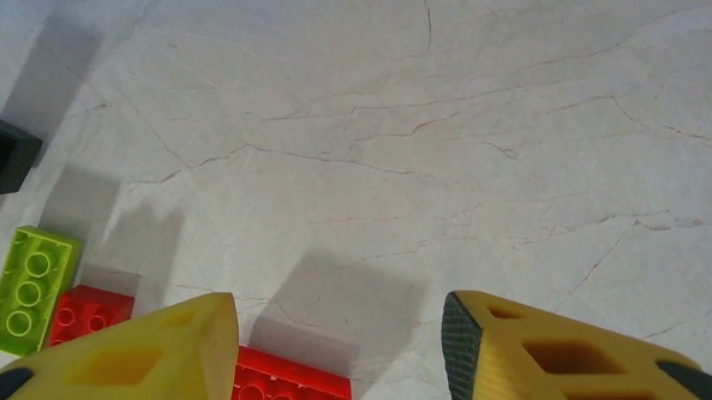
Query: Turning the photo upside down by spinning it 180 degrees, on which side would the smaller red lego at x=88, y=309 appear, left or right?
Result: right
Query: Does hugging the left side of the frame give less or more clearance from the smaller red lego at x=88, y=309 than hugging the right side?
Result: less
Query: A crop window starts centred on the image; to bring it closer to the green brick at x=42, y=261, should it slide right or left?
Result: left
